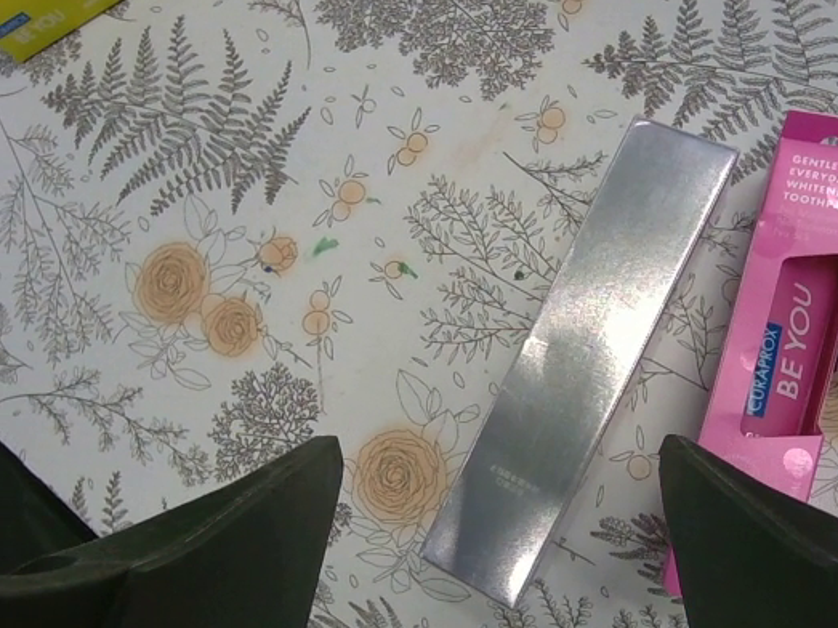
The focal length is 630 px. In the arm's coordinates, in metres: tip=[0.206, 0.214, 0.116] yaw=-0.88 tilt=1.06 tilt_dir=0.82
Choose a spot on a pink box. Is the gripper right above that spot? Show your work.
Pink box: pixel (832, 162)
Going straight down, the gripper lands at: (539, 457)
Offset right in the picture ≈ 0.098 m
Offset up in the picture ≈ 0.097 m
Picture right, in the arm's axes = (cos(yaw), sin(yaw)) = (cos(-0.88), sin(-0.88)) = (0.637, -0.771)
Picture up, in the arm's axes = (-sin(yaw), cos(yaw)) = (0.771, 0.637)
Move = offset right × picture right + offset up × picture up = 0.098 × (0.637, -0.771) + 0.097 × (0.771, 0.637) = (0.137, -0.014) m
New position = tip + move = (0.206, 0.214) + (0.137, -0.014) = (0.343, 0.200) m
Distance to move = √(0.137² + (-0.014)²) = 0.138 m
Lined up (within 0.02 m)? 0.138 ≥ 0.02, so no
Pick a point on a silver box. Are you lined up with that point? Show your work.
Silver box: pixel (519, 481)
Going straight down, the gripper lands at: (539, 457)
Offset right in the picture ≈ -0.006 m
Offset up in the picture ≈ -0.008 m
Picture right, in the arm's axes = (cos(yaw), sin(yaw)) = (cos(-0.88), sin(-0.88)) = (0.637, -0.771)
Picture up, in the arm's axes = (-sin(yaw), cos(yaw)) = (0.771, 0.637)
Move = offset right × picture right + offset up × picture up = -0.006 × (0.637, -0.771) + (-0.008) × (0.771, 0.637) = (-0.010, 0.000) m
New position = tip + move = (0.206, 0.214) + (-0.010, 0.000) = (0.196, 0.214) m
Distance to move = √((-0.010)² + 0.000²) = 0.010 m
Lined up (within 0.02 m)? 0.010 < 0.02, so yes
